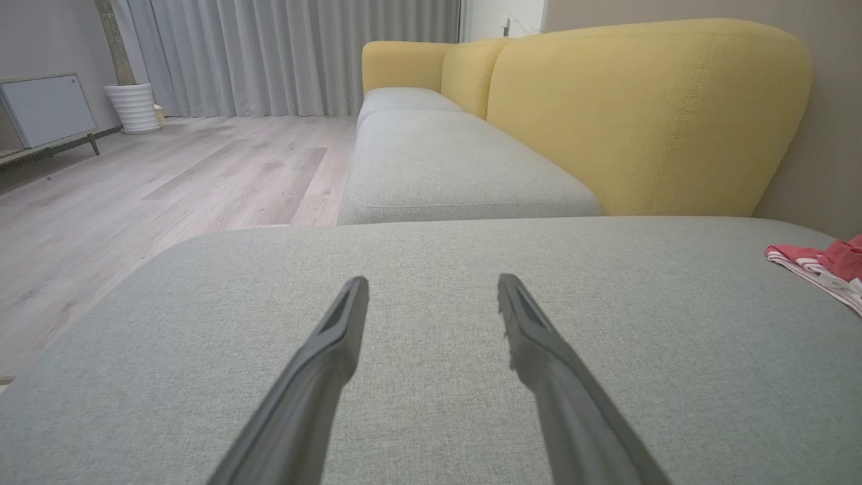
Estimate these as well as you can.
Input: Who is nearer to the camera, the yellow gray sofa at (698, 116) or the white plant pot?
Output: yellow gray sofa
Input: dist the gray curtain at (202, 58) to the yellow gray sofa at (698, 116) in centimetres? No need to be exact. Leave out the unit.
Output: 401
